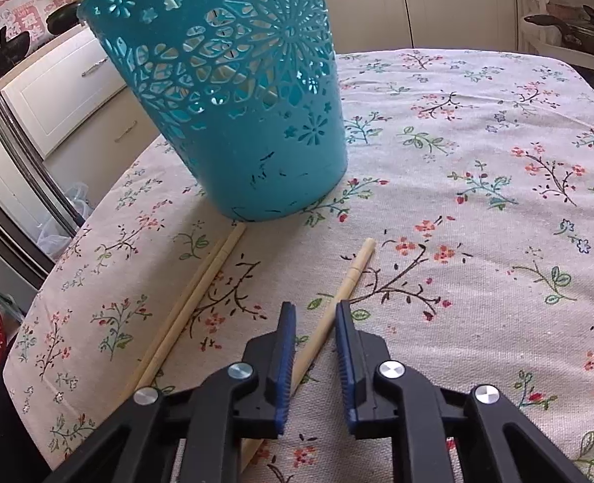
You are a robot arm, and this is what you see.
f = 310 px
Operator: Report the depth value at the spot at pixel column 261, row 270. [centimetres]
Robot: 16.1 centimetres
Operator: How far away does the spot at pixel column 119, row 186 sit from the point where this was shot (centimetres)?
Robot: 28.8 centimetres
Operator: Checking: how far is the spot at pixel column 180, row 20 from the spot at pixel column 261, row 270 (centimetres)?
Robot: 12.5 centimetres
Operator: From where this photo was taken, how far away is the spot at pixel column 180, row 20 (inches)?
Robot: 3.5 inches
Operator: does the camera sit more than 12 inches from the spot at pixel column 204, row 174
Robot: No
